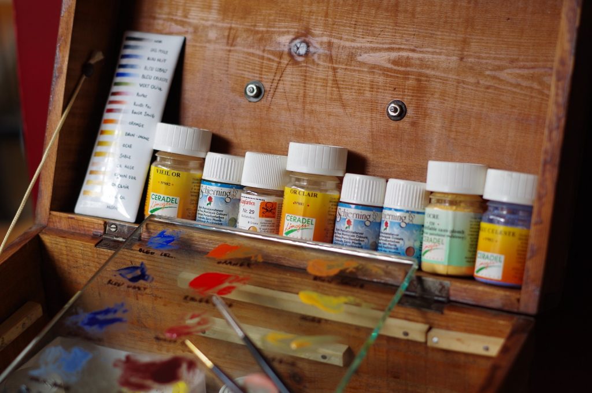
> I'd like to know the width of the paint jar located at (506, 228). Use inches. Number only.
1.1
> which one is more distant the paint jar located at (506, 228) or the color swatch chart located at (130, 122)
color swatch chart
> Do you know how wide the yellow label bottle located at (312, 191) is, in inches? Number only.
1.4
